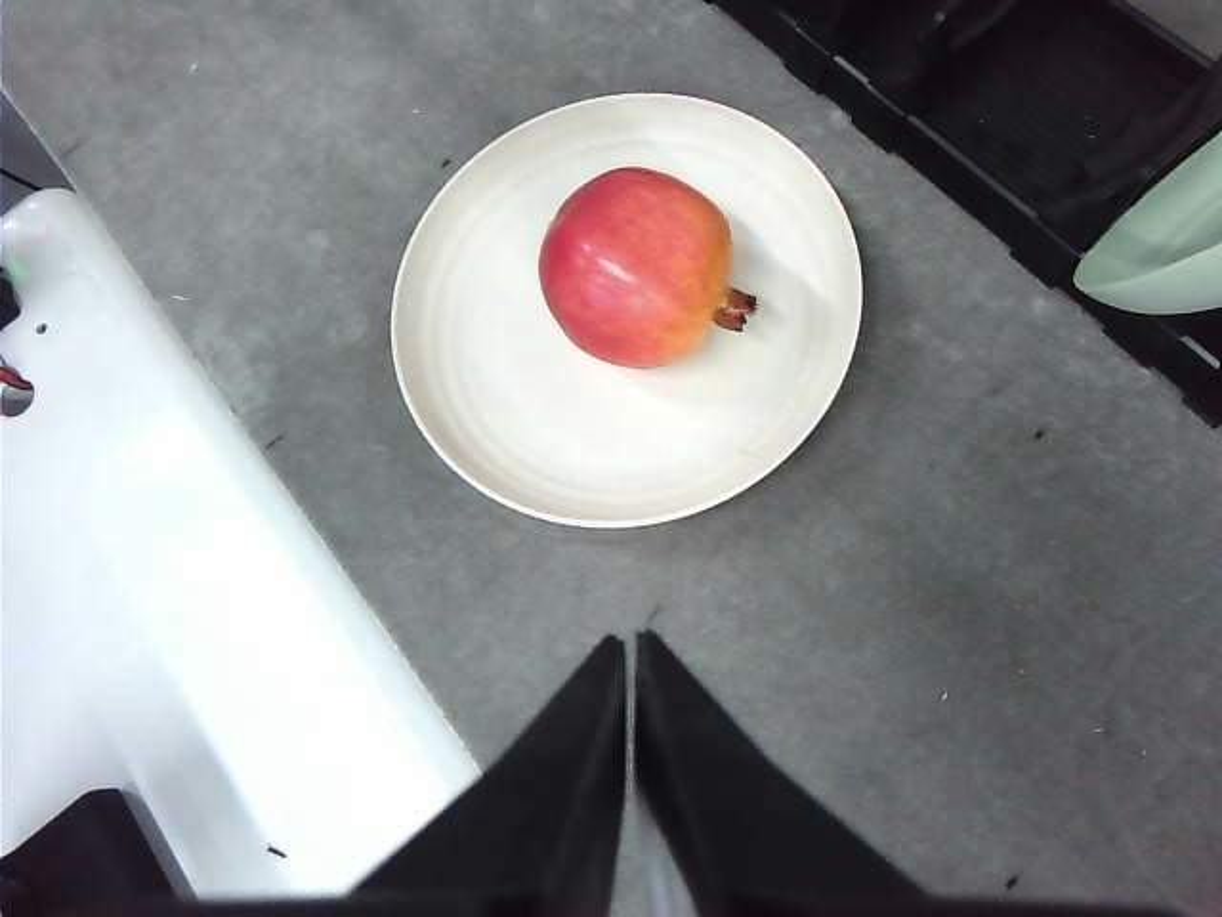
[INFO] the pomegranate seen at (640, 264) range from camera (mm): 312
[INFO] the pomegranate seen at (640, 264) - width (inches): 3.0
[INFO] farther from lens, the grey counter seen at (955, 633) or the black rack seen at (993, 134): black rack
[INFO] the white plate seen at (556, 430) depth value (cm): 37.6
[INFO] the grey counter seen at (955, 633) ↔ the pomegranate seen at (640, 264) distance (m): 0.184
